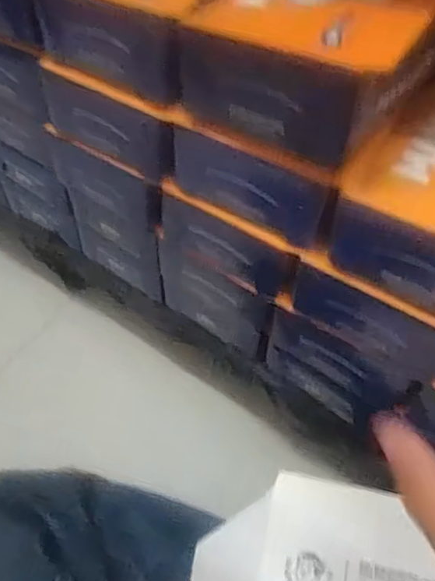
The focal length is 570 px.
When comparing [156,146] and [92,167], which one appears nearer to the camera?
[156,146]

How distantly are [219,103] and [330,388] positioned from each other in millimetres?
278

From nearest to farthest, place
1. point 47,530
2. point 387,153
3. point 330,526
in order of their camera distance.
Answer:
point 387,153 < point 47,530 < point 330,526

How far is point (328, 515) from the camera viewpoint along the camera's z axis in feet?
1.575

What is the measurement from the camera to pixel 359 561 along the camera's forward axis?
468mm

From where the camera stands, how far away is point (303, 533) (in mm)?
479

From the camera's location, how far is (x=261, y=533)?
1.572ft

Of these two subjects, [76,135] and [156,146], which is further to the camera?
[76,135]

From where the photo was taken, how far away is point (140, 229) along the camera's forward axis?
0.488m

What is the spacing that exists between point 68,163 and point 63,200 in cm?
7.6

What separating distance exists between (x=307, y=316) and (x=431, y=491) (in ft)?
0.743

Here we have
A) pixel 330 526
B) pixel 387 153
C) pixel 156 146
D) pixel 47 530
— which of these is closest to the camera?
pixel 387 153

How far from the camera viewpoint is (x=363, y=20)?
0.917ft

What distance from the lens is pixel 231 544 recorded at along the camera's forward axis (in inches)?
18.70

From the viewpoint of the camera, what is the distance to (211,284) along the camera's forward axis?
481 millimetres

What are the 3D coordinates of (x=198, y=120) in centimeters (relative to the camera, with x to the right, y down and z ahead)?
(-1.2, -10.6, 34.9)

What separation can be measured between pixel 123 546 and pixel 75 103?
339mm

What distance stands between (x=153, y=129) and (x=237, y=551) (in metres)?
0.337

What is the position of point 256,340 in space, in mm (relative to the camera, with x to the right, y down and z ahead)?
(34, 44, 515)

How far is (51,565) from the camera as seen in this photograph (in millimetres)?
427

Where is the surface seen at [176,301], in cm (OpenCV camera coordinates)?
(-4.1, 1.0, 56.0)

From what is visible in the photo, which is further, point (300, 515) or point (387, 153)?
point (300, 515)

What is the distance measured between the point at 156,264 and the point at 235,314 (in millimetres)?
93
